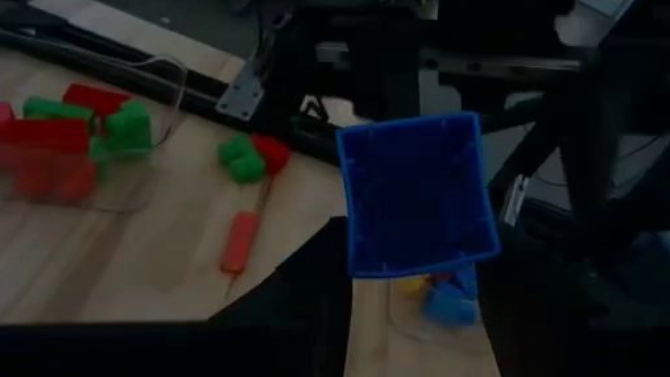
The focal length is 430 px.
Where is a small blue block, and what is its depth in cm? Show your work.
Location: (446, 307)
Edge pixels: (429, 295), (475, 321)
Apparent size = √((475 − 429)² + (321 − 295)²) = 53 px
True size ≈ 6.4 cm
Distance from the camera = focal length × true size / apparent size = 430 × 6.4 / 53 = 51.9 cm
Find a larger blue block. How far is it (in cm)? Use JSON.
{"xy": [420, 186], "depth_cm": 11.1}
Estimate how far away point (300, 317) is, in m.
0.06
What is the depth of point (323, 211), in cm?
57.6
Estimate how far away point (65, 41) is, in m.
0.59
